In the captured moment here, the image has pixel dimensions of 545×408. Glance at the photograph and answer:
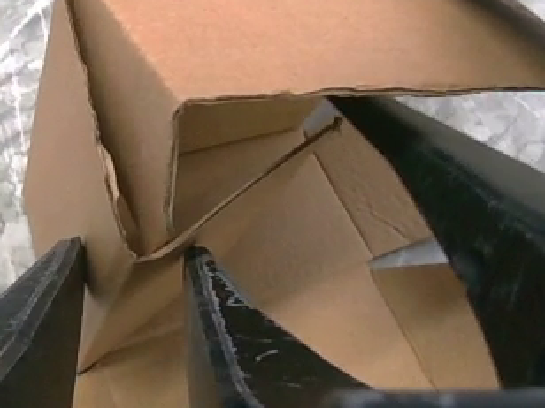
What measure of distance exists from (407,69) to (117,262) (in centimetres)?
6.4

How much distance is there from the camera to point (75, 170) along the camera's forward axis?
0.141 m

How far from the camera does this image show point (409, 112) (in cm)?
16.5

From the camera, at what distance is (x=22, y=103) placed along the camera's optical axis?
23.5 centimetres

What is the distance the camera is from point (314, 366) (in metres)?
0.086

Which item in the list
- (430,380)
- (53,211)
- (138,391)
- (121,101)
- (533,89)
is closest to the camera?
(121,101)

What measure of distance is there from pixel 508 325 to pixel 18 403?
74mm

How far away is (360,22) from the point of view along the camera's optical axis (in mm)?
137

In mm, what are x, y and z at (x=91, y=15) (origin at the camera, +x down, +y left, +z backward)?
(-36, 34, -127)

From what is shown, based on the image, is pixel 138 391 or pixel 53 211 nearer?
pixel 53 211

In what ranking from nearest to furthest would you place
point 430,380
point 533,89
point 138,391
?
point 533,89, point 138,391, point 430,380

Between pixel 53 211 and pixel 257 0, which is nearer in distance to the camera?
pixel 257 0

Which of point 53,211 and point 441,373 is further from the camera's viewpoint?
point 441,373

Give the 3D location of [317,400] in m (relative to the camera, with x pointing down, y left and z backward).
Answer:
(0.020, -0.004, -0.073)

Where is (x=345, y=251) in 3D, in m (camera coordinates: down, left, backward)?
(0.016, -0.025, -0.248)

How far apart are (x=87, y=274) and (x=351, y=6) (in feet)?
0.256

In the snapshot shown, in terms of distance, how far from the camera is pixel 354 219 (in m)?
0.256

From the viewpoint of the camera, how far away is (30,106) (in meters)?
0.236

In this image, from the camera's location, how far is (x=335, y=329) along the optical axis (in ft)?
0.762

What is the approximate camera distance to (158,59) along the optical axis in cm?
11.1

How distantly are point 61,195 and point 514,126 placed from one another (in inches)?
8.66

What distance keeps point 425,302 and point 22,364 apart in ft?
0.596

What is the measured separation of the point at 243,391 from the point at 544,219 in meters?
0.067
